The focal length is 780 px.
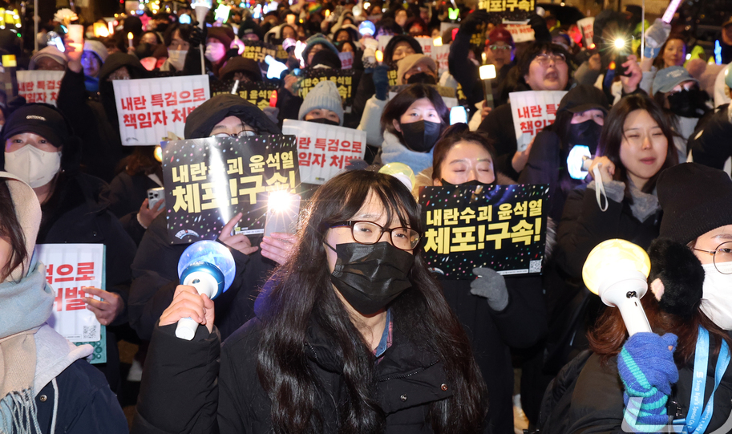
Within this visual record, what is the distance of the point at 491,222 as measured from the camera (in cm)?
340

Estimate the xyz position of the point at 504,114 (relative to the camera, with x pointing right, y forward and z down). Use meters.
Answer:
(1.15, 6.41, -0.85)

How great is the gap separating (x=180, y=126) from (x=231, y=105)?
8.33 feet

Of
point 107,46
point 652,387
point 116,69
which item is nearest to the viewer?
point 652,387

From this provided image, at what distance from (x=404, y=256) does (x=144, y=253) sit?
1.72m

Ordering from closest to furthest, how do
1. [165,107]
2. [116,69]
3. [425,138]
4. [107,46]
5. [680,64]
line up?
[425,138], [165,107], [116,69], [680,64], [107,46]

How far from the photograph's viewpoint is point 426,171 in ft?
13.9

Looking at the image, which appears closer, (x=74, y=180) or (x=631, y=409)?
(x=631, y=409)

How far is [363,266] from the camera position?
2285 mm

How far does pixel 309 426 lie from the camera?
2179 mm

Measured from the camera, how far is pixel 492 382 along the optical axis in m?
3.23

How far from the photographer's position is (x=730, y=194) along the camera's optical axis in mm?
2695

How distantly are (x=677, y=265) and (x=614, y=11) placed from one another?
9402mm

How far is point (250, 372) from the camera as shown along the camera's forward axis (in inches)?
88.1

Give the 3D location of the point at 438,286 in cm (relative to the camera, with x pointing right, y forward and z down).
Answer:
(23, 253, 22)

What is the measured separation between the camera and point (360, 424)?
2.19m

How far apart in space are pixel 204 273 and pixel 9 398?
0.78 m

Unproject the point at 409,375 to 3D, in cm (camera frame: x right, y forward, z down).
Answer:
(12, 226, 45)

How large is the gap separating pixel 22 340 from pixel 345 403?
1038 millimetres

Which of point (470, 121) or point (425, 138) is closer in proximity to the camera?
point (425, 138)

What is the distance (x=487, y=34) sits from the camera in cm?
1076

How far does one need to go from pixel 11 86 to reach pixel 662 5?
134 ft

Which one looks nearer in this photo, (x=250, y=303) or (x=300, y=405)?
(x=300, y=405)
